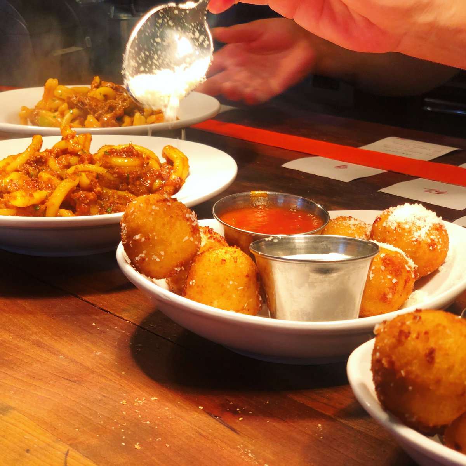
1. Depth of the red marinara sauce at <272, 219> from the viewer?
0.528 m
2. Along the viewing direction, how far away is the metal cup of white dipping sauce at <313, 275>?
0.431 m
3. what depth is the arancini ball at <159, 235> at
0.454 m
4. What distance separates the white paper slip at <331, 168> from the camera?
0.719 m
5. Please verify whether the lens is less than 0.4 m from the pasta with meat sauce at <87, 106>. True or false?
false
